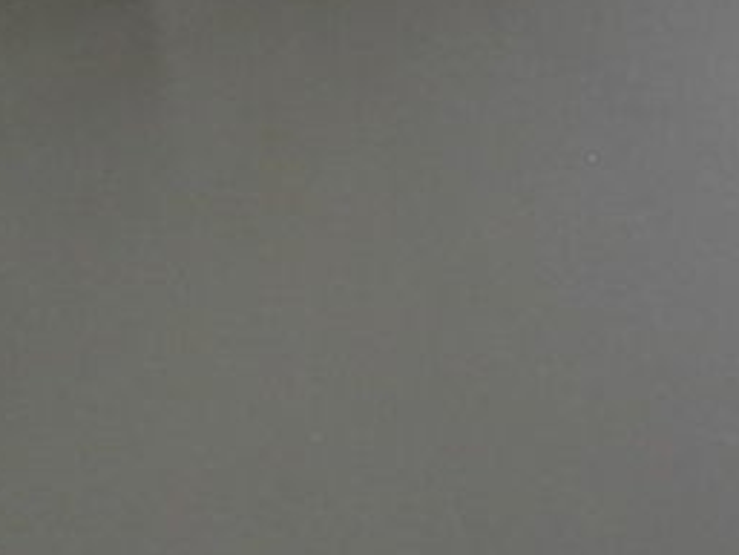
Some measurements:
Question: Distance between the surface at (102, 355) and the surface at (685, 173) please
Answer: approx 19 cm

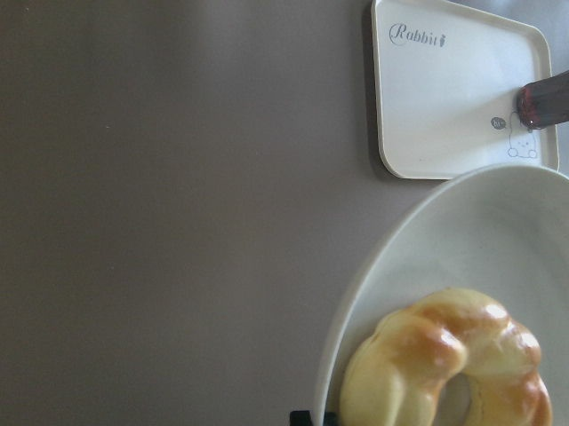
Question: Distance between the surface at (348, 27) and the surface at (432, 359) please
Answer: approx 39 cm

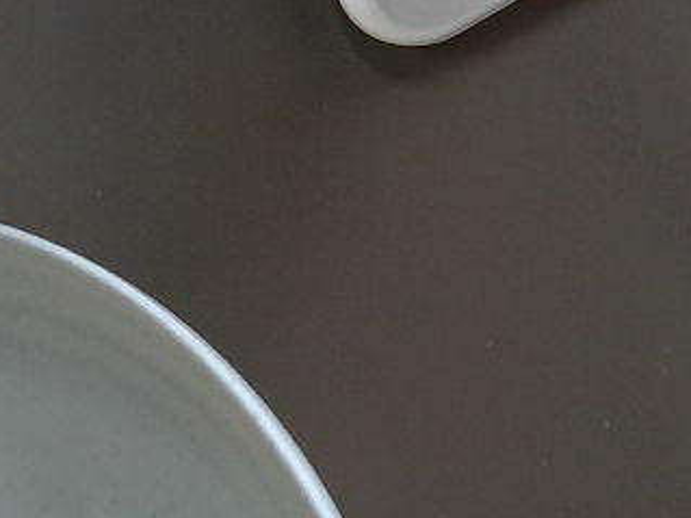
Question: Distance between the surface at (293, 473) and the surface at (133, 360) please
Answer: approx 4 cm

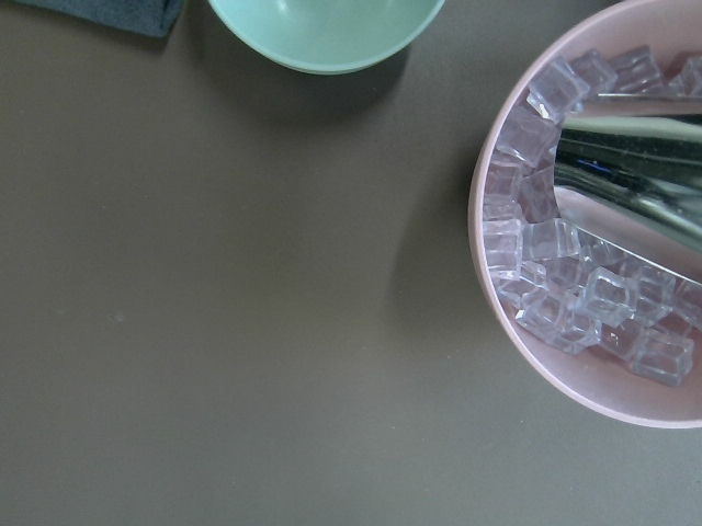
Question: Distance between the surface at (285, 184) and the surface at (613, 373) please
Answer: approx 22 cm

